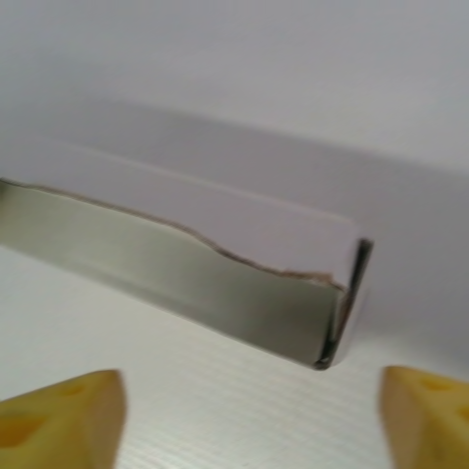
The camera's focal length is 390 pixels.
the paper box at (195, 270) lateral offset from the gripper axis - Left: 3.2 cm
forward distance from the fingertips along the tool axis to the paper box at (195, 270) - 13.1 cm
